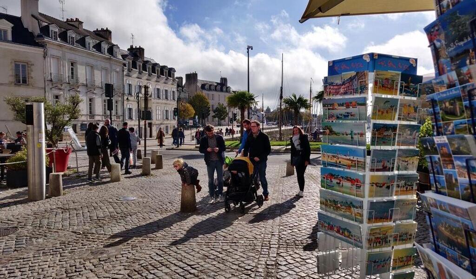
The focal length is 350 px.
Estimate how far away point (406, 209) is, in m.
3.801
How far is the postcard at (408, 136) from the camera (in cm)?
376.8
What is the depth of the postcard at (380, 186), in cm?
371.5
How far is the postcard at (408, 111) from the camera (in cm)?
372.1
